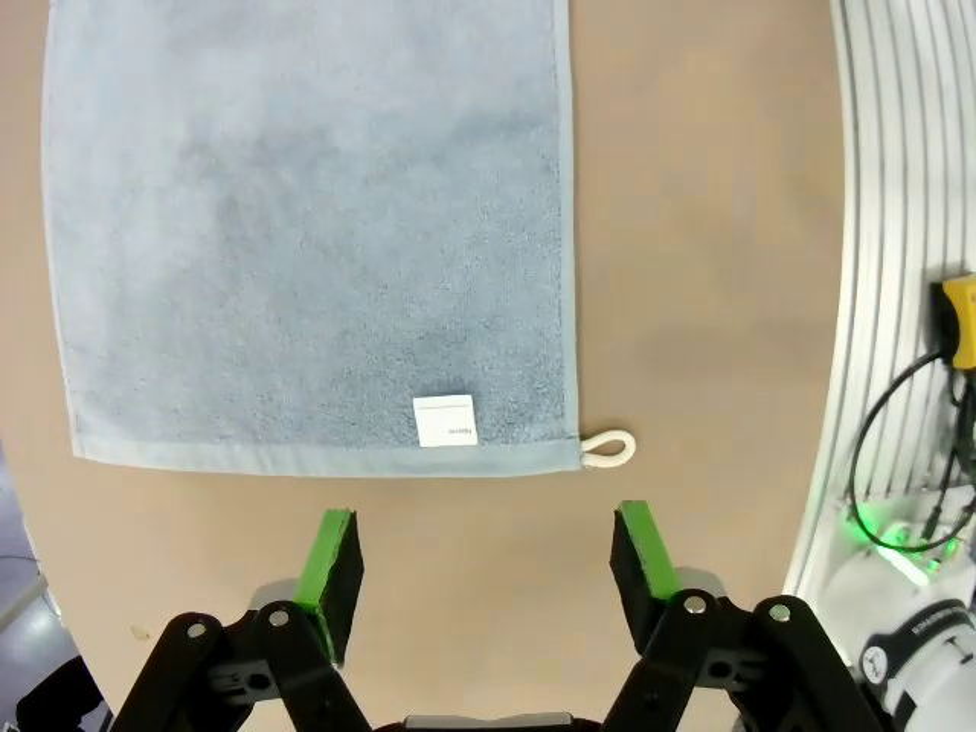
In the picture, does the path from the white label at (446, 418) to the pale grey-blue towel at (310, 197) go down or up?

up

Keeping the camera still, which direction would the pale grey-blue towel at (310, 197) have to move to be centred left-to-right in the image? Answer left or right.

right

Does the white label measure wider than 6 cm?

no

